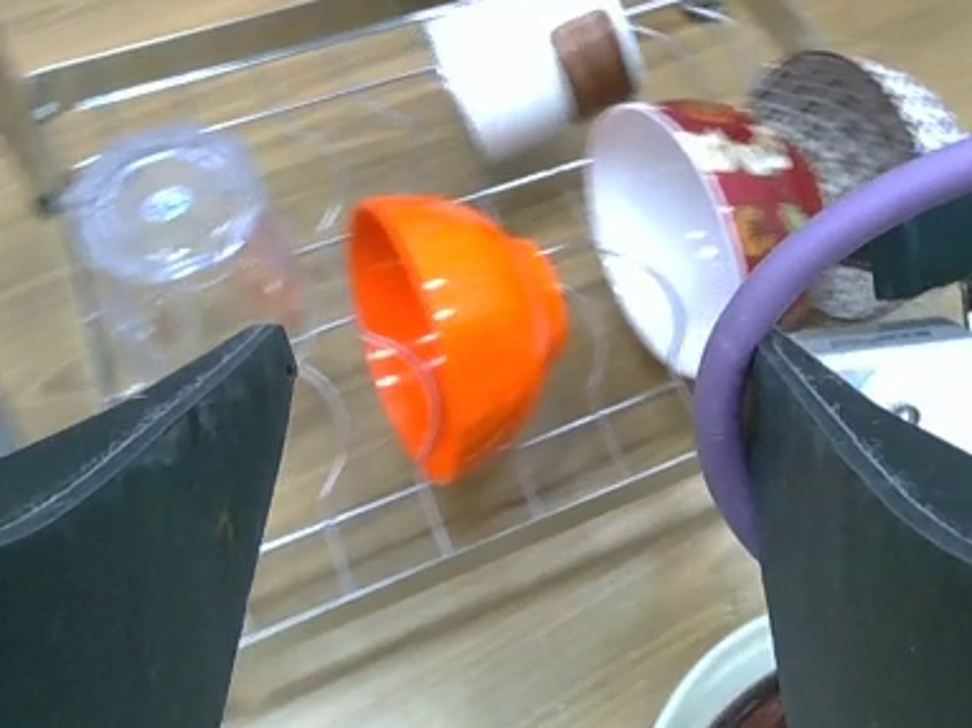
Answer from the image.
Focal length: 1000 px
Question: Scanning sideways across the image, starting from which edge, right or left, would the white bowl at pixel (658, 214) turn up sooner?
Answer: right

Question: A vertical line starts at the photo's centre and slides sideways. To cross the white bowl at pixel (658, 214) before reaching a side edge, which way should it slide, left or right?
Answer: right

